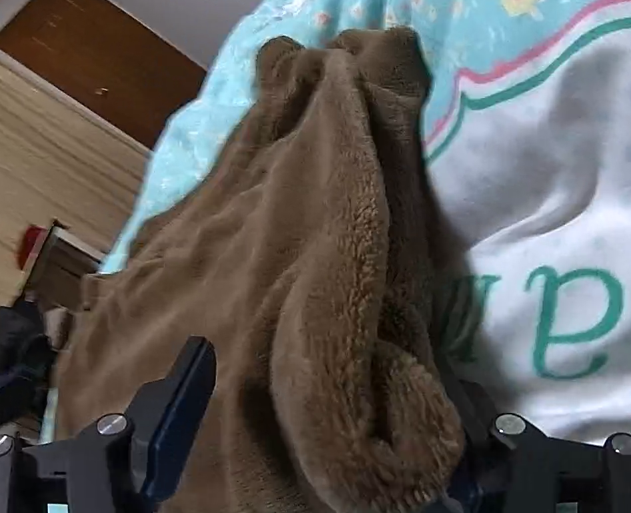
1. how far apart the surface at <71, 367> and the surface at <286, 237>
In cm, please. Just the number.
32.6
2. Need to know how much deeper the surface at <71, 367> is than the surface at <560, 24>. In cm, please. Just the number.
28.8
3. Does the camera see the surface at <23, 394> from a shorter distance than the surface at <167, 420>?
no
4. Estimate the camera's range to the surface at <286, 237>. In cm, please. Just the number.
19.6
